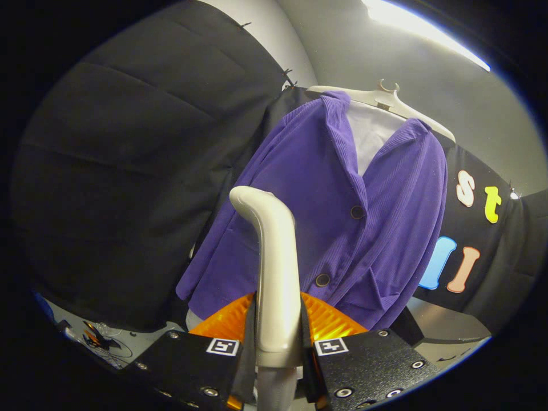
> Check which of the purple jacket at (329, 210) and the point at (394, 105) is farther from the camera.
The point at (394, 105).
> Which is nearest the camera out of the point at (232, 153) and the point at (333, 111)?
The point at (333, 111).
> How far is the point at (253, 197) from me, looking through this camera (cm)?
17.9 cm.
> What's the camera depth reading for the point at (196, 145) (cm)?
72.1 cm.
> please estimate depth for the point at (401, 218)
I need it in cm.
23.1 cm.
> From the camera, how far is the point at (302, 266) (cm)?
24.9 cm.
